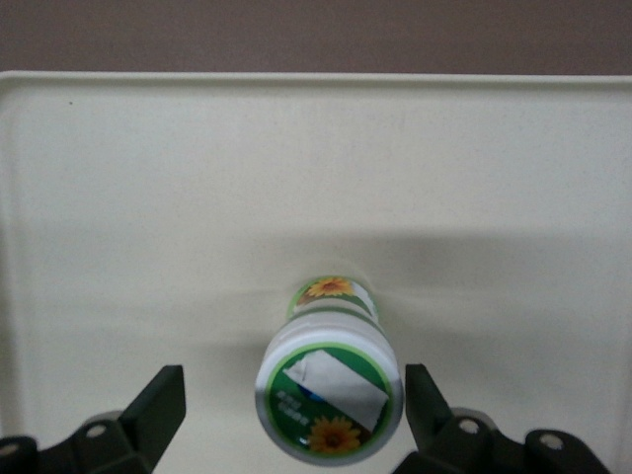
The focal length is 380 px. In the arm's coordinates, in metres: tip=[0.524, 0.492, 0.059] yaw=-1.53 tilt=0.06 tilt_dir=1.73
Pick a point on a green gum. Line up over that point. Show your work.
Green gum: pixel (331, 396)
Where the gripper would land: (296, 368)
Gap right in the image ≈ 0.015 m
Gap up in the image ≈ -0.003 m
Image right, in the arm's axes = (cos(yaw), sin(yaw)) = (cos(-1.53), sin(-1.53)) = (0.041, -0.999)
Image up, in the arm's axes = (-sin(yaw), cos(yaw)) = (0.999, 0.041)
Move = gap right · image right + gap up · image up = 0.015 · (0.041, -0.999) + (-0.003) · (0.999, 0.041) = (-0.002, -0.015) m
Goal = tip + move = (0.524, 0.492) + (-0.002, -0.015) = (0.522, 0.477) m
Distance to move = √((-0.002)² + (-0.015)²) = 0.015 m
Lined up to begin with (within 0.02 m)? 0.015 < 0.02, so yes
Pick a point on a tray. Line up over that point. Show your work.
Tray: pixel (118, 197)
Where the gripper would land: (296, 368)
Gap right in the image ≈ -0.107 m
Gap up in the image ≈ 0.069 m
Image right, in the arm's axes = (cos(yaw), sin(yaw)) = (cos(-1.53), sin(-1.53)) = (0.041, -0.999)
Image up, in the arm's axes = (-sin(yaw), cos(yaw)) = (0.999, 0.041)
Move = gap right · image right + gap up · image up = -0.107 · (0.041, -0.999) + 0.069 · (0.999, 0.041) = (0.065, 0.110) m
Goal = tip + move = (0.524, 0.492) + (0.065, 0.110) = (0.589, 0.602) m
Distance to move = √(0.065² + 0.110²) = 0.128 m
Lined up to begin with (within 0.02 m)? 0.128 ≥ 0.02, so no
